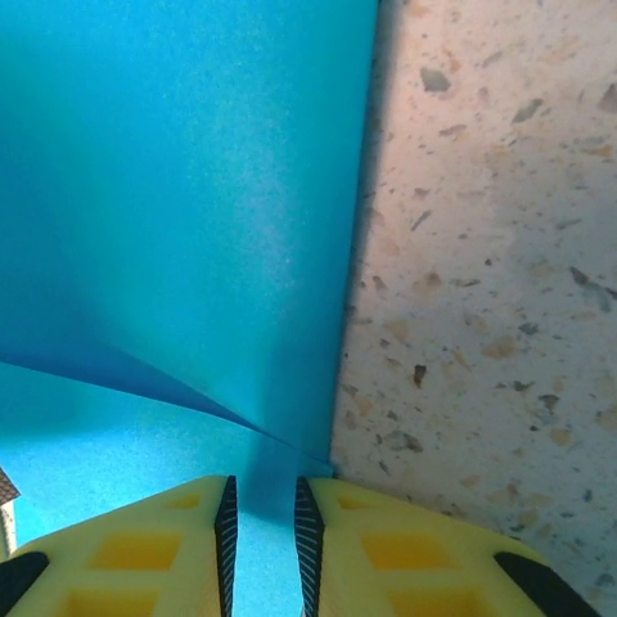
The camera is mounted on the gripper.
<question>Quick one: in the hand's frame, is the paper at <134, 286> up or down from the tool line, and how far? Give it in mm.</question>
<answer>up 32 mm</answer>
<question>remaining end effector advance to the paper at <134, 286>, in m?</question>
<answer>0.025 m</answer>
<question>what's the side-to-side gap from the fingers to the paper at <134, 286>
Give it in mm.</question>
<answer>left 27 mm</answer>
